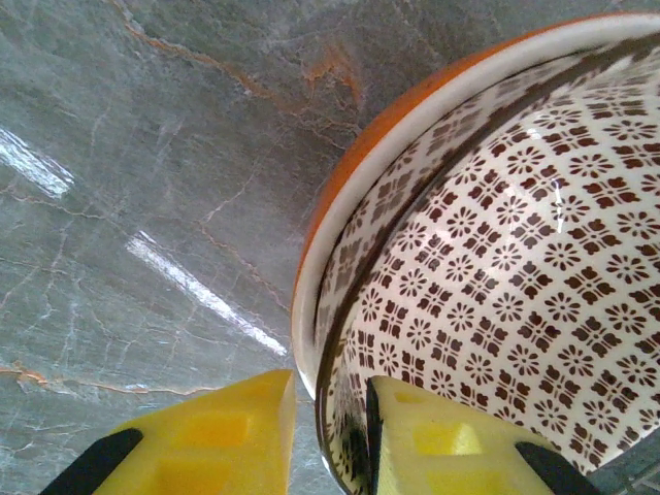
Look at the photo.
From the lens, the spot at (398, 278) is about 5.1 in away.
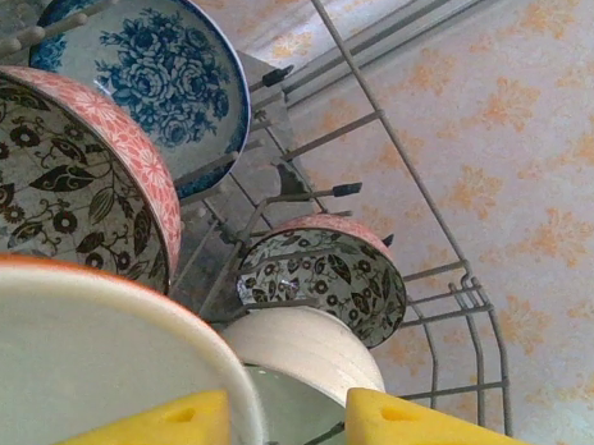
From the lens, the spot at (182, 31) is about 10.7 in away.
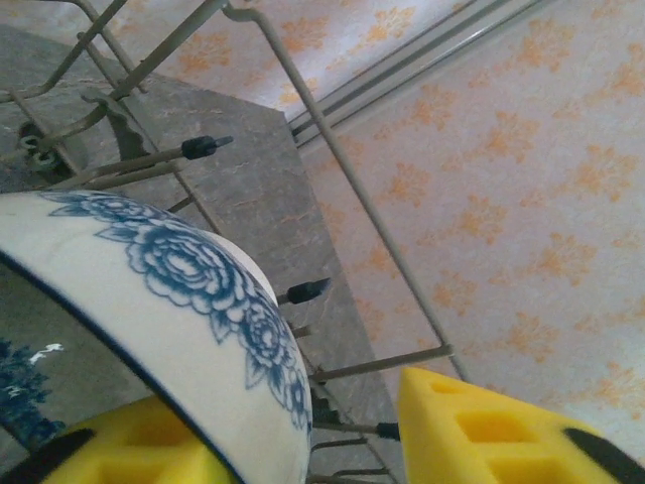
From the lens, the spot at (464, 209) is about 18.0 in away.
